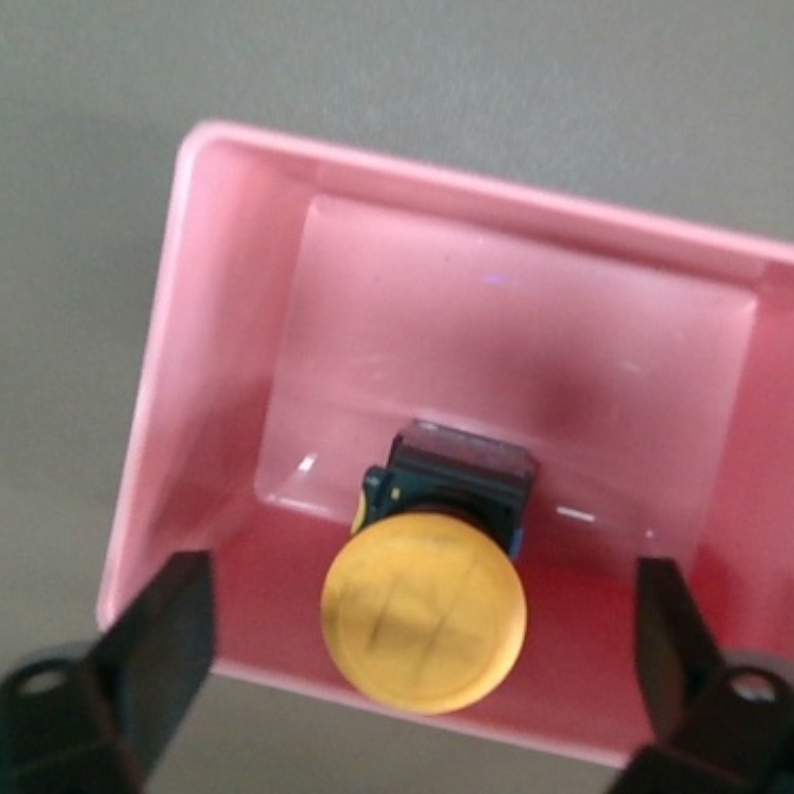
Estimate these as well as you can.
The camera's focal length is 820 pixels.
Between the yellow cap near [421, 603] and the pink box near [695, 378], the more distant from the lens is the pink box.
